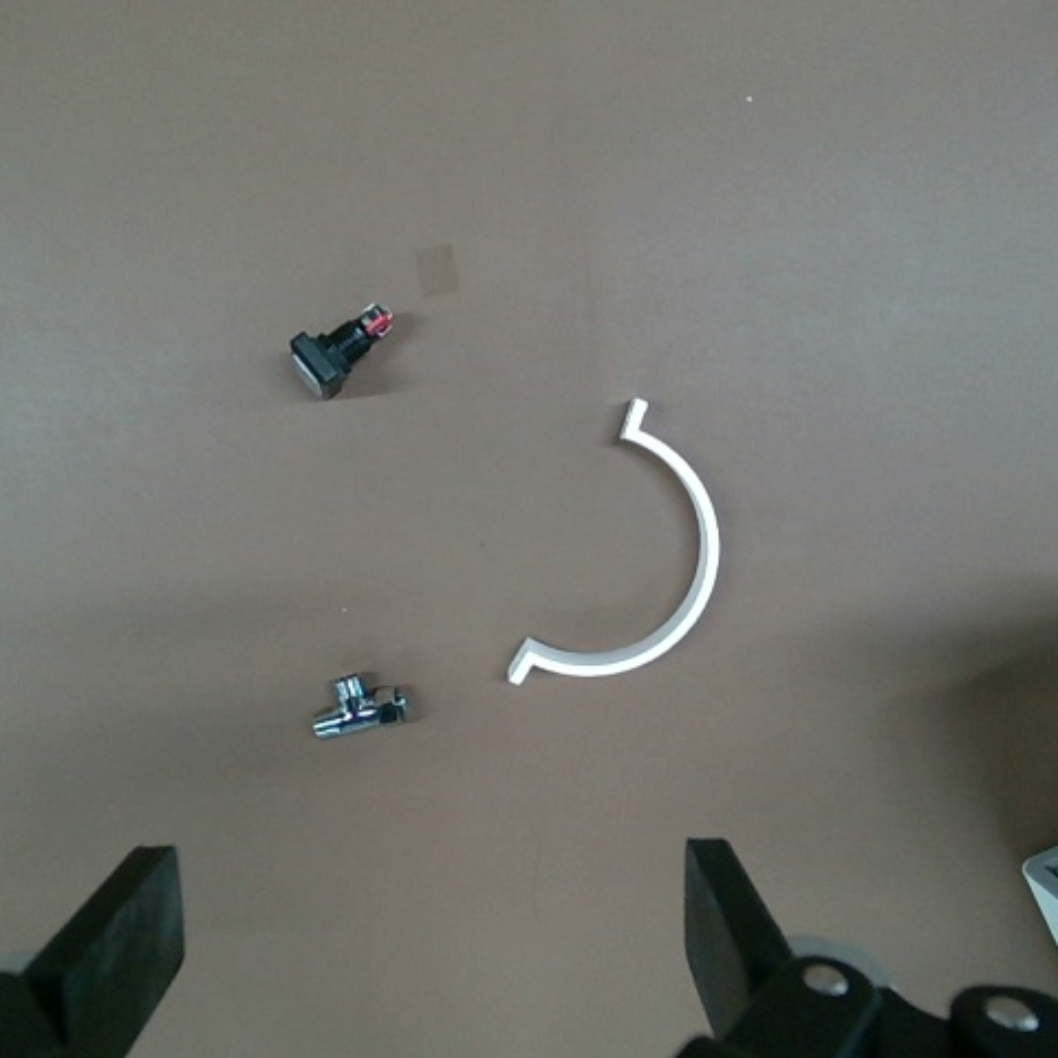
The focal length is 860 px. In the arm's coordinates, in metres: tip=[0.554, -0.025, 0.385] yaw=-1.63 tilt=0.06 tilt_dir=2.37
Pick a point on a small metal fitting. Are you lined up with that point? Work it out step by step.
Small metal fitting: at (380, 706)
Going straight down, the gripper lands at: (498, 556)
Error right in the image ≈ -0.078 m
Error up in the image ≈ -0.095 m
Image right, in the arm's axes = (cos(yaw), sin(yaw)) = (cos(-1.63), sin(-1.63)) = (-0.059, -0.998)
Image up, in the arm's axes = (-sin(yaw), cos(yaw)) = (0.998, -0.059)
Move = error right · image right + error up · image up = -0.078 · (-0.059, -0.998) + (-0.095) · (0.998, -0.059) = (-0.090, 0.083) m
Goal = tip + move = (0.554, -0.025) + (-0.090, 0.083) = (0.464, 0.058) m
Length of the move = √((-0.090)² + 0.083²) = 0.122 m
Lined up (within 0.02 m)? 0.122 ≥ 0.02, so no
